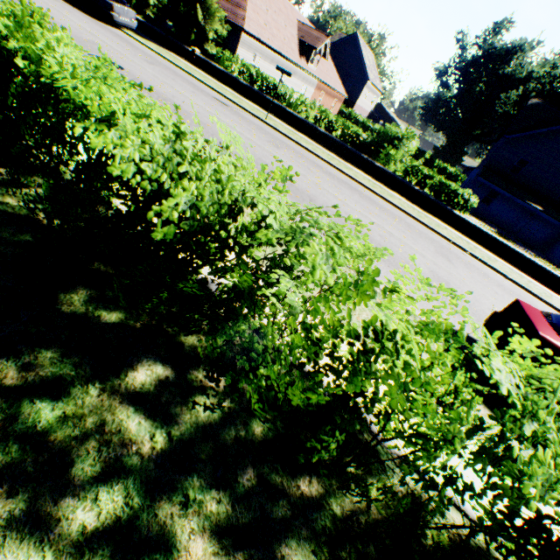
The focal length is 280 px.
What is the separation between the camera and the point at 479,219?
84.6 feet

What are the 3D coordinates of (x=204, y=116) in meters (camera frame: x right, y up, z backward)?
(-2.79, 6.02, -10.33)

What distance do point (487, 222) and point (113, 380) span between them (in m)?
33.4

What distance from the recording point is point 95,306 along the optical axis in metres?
2.77

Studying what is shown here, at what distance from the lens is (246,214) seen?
5.50m

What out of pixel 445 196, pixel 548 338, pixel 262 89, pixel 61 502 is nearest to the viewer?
pixel 61 502

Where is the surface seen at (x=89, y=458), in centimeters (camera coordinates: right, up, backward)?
(-130, -121, -191)

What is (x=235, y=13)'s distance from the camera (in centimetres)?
2153

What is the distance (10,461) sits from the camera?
1739 mm

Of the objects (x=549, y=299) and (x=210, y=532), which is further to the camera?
(x=549, y=299)

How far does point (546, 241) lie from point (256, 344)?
1516 inches

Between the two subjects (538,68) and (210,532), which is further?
(538,68)

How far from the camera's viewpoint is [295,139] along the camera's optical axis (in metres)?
14.6

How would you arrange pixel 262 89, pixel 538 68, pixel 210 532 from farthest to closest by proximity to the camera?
pixel 538 68 > pixel 262 89 > pixel 210 532

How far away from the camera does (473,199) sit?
1496 centimetres

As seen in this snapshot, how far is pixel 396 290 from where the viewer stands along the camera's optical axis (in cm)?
226

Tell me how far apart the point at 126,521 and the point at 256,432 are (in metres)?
1.08

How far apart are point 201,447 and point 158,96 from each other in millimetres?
11306

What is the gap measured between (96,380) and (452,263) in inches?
426

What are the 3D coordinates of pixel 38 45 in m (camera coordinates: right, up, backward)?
(-1.88, 1.83, -2.19)

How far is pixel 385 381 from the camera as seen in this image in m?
1.54

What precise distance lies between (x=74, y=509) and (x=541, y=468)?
8.29 feet

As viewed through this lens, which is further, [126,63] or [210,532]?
[126,63]
